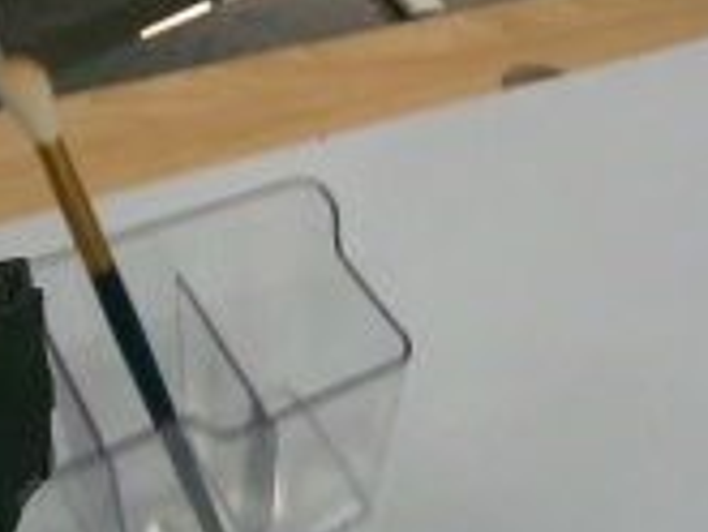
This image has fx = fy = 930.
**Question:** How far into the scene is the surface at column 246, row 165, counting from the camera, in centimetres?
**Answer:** 42.6 cm.

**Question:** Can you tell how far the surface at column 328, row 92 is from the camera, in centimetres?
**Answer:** It's roughly 50.2 cm from the lens.

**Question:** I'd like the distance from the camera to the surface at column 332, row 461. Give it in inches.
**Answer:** 10.4 in or so.

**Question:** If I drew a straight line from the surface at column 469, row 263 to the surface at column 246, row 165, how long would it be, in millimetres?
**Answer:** It comes to 111 mm.

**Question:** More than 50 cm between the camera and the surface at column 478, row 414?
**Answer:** No.

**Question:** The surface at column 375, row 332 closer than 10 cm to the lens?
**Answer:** No.

